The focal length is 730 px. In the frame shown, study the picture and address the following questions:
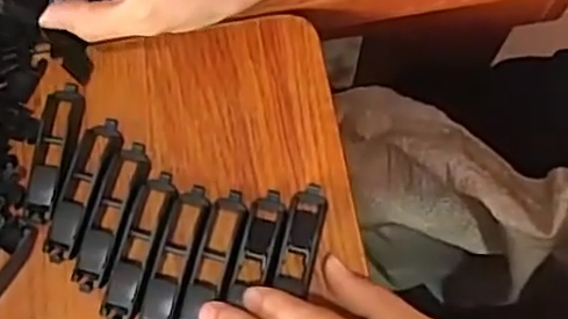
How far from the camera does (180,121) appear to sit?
380 millimetres

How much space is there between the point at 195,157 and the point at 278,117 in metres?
0.047

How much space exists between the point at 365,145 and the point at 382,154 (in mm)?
14

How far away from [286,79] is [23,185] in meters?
0.148

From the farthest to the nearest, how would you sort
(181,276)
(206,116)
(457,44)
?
(457,44)
(206,116)
(181,276)

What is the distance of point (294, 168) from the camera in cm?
37.2

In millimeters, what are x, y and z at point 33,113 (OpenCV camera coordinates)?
(-136, -25, 384)

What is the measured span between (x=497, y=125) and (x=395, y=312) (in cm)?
27.3

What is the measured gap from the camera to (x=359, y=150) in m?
0.518

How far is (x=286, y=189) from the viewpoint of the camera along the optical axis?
36.8cm

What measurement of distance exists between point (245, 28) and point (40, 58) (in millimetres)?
114

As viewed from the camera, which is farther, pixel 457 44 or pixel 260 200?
pixel 457 44

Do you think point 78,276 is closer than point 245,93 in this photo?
Yes

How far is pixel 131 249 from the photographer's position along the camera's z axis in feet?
1.169

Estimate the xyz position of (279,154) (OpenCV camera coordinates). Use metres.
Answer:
(-0.003, -0.002, 0.374)

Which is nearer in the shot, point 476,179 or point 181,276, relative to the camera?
point 181,276

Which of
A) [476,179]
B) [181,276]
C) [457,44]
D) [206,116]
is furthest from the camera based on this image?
[457,44]

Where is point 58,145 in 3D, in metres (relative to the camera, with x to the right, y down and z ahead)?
(-0.117, -0.007, 0.369)

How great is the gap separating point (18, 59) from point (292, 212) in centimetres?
16.8

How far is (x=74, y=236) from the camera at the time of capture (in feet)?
1.141

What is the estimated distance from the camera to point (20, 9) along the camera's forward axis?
0.337 metres

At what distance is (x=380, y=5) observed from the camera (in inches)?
16.39

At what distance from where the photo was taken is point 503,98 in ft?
1.839
